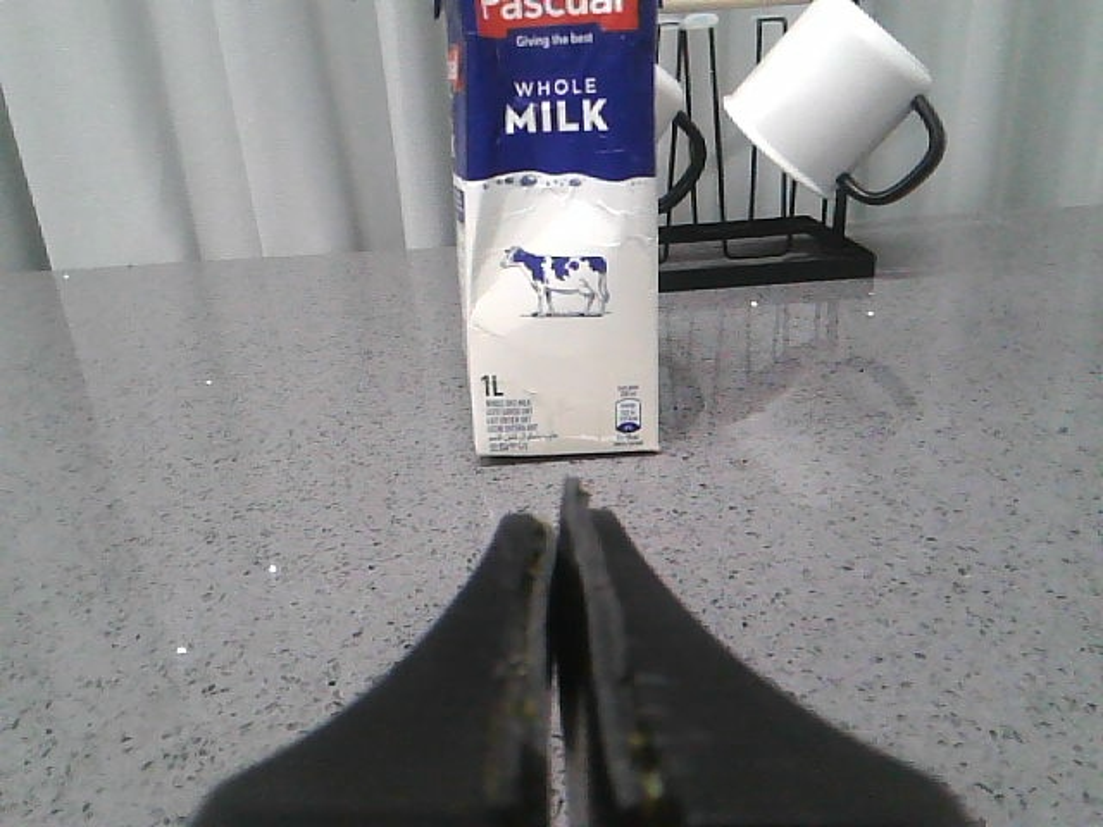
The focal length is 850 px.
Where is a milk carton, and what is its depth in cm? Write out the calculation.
Pixel: (554, 76)
Opposite edges: (457, 228), (655, 227)
Size in the image = √((655 - 457)² + (228 - 227)²) = 198 px
Real size ≈ 7.1 cm
Distance = focal length · real size / size in the image = 850 · 7.1 / 198 = 30.5 cm
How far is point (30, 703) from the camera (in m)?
0.231
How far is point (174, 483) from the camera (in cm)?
34.5
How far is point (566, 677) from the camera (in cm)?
10.6
